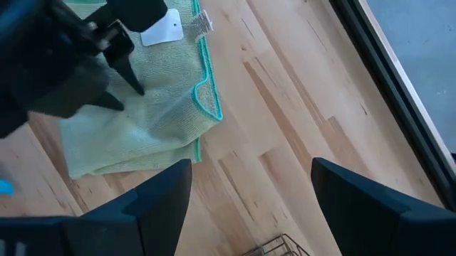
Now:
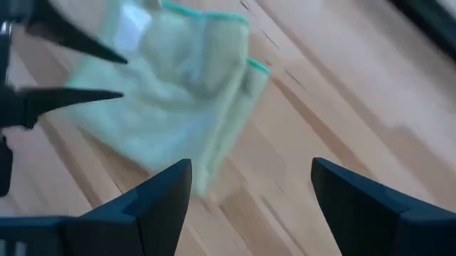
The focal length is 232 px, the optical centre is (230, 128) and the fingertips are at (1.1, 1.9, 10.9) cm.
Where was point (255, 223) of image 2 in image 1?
[211, 182]
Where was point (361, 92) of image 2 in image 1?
[309, 86]
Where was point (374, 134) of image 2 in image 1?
[313, 120]
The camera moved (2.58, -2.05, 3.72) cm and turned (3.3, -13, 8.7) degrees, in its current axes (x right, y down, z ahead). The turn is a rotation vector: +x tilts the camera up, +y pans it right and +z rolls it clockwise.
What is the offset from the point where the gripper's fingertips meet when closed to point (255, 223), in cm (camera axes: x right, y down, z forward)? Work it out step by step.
Match in image 1: (211, 182)
Lens distortion: small
Corrected for the turn = (211, 182) rotated by (-3.3, 13, -8.7) degrees = (274, 195)
Parallax in y = 195 - 223 = -28 px
Pixels from centre = 195 - 128 = 67 px
Depth = (focal length × move down - pixels from centre × move ahead) / parallax = (232 × (-2.05) - 67 × 3.72) / (-28) = (-475.6 - 249.24) / (-28) = -724.84 / (-28) = 25.9 cm
Right of the camera = (x - centre x) × depth / focal length = (255 - 230) × 25.9 / 232 = 2.8 cm
Down from the camera = (y - centre y) × depth / focal length = (223 - 128) × 25.9 / 232 = 10.6 cm
From the fingertips = (right, down, depth) - fingertips = (2.8, 10.6, 25.9) - (1.1, 1.9, 10.9) = (1.7, 8.7, 15.0) cm
Would closing now pinch that exact spot? no
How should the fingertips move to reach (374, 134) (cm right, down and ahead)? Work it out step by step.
Match in image 1: (313, 120)
Lens distortion: small
Corrected for the turn = (313, 120) rotated by (-3.3, 13, -8.7) degrees = (377, 115)
Parallax in y = 115 - 134 = -19 px
Pixels from centre = 115 - 128 = -13 px
Depth = (focal length × move down - pixels from centre × move ahead) / parallax = (232 × (-2.05) - (-13) × 3.72) / (-19) = (-475.6 - (-48.36)) / (-19) = -427.24 / (-19) = 22.5 cm
Right of the camera ≈ 14.1 cm
Down from the camera ≈ 0.5 cm
From the fingertips = (right, down, depth) - fingertips = (14.1, 0.5, 22.5) - (1.1, 1.9, 10.9) = (13.0, -1.4, 11.6) cm
Would closing now pinch that exact spot? no
